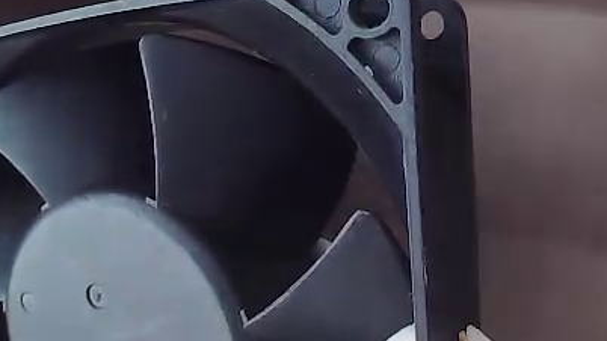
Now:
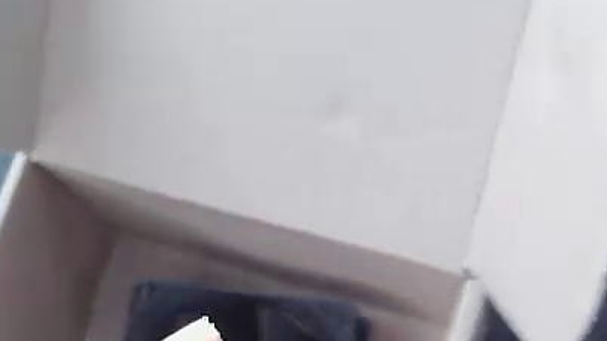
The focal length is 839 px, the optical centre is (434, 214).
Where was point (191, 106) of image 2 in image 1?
out of view
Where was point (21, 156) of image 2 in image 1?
out of view
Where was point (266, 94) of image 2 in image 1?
out of view
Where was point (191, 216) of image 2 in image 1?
out of view
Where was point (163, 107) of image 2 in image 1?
out of view
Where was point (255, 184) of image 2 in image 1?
out of view
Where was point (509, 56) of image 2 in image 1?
out of view
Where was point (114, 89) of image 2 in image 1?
out of view
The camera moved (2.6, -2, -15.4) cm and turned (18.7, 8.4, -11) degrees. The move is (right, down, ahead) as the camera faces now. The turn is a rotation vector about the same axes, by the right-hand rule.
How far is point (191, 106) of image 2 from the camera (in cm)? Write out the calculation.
Match in image 1: out of view, so can't triangulate
Estimated depth: about 25.0 cm
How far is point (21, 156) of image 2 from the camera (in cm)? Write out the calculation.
Match in image 1: out of view, so can't triangulate
Estimated depth: about 26.5 cm
